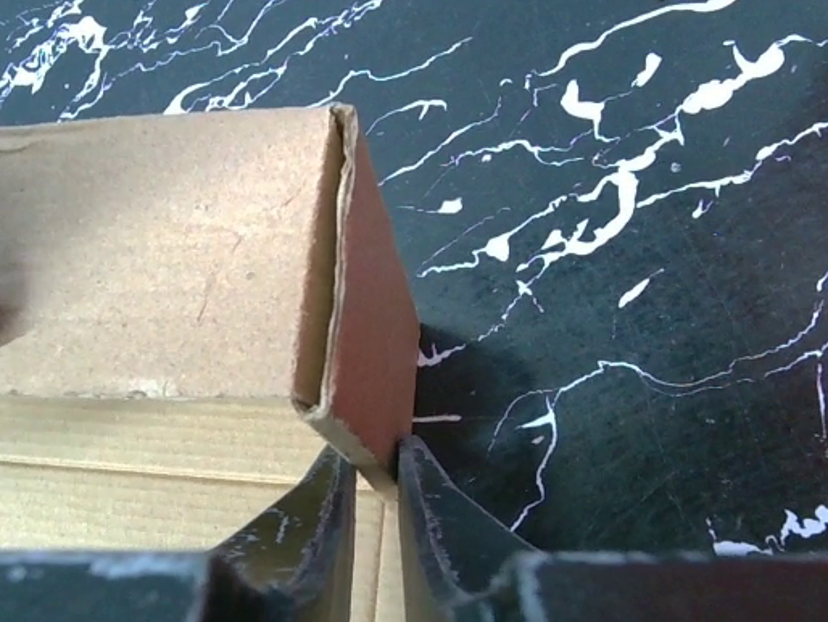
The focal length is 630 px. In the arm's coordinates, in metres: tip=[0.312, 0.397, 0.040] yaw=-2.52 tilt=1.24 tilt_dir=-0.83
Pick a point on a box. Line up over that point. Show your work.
Box: pixel (192, 271)
Going straight down, the gripper lands at: (379, 453)
Gap right in the image ≈ -0.007 m
Gap up in the image ≈ 0.016 m
Image right, in the arm's axes = (cos(yaw), sin(yaw)) = (cos(-2.52), sin(-2.52)) = (-0.813, -0.582)
Image up, in the arm's axes = (-sin(yaw), cos(yaw)) = (0.582, -0.813)
Move = gap right × image right + gap up × image up = -0.007 × (-0.813, -0.582) + 0.016 × (0.582, -0.813) = (0.015, -0.009) m
Goal = tip + move = (0.312, 0.397) + (0.015, -0.009) = (0.327, 0.388) m
Distance to move = √(0.015² + (-0.009)²) = 0.017 m
Already lined up (within 0.02 m)? 0.017 < 0.02, so yes
